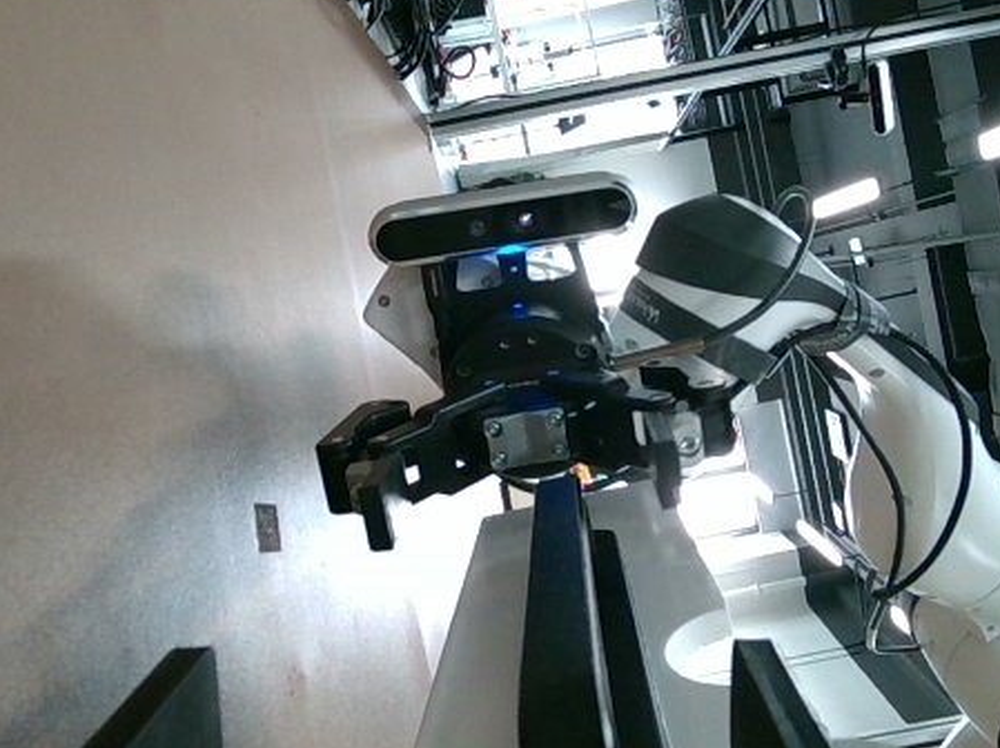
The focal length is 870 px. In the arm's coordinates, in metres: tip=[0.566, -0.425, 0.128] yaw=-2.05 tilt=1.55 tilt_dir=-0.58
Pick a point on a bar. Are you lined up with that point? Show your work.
Bar: at (564, 680)
Where the gripper would land if lowered vertically: (480, 658)
Error right in the image ≈ 0.000 m
Error up in the image ≈ -0.011 m
Image right, in the arm's axes = (cos(yaw), sin(yaw)) = (cos(-2.05), sin(-2.05)) = (-0.461, -0.887)
Image up, in the arm's axes = (-sin(yaw), cos(yaw)) = (0.887, -0.461)
Move = error right × image right + error up × image up = 0.000 × (-0.461, -0.887) + (-0.011) × (0.887, -0.461) = (-0.010, 0.005) m
Target = tip + move = (0.566, -0.425) + (-0.010, 0.005) = (0.556, -0.420) m
Distance to move = √((-0.010)² + 0.005²) = 0.011 m
Lined up (within 0.02 m)? 0.011 < 0.02, so yes
